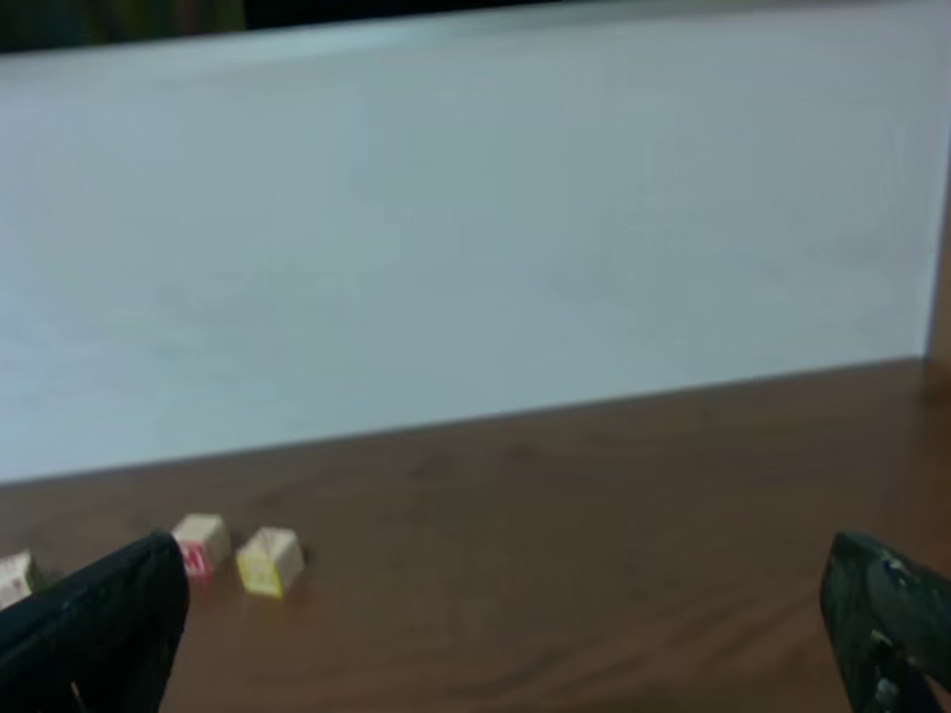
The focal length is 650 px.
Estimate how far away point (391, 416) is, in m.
0.645
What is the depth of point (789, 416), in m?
0.595
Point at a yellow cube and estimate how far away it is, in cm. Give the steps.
Pixel: (270, 561)
Edge pixels: (270, 527), (270, 597)
Apparent span = 597 - 527 = 70 px
Real span: about 4.6 cm
Distance from the camera = focal length * real span / apparent span = 650 * 4.6 / 70 = 42.7 cm
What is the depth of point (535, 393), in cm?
65.8
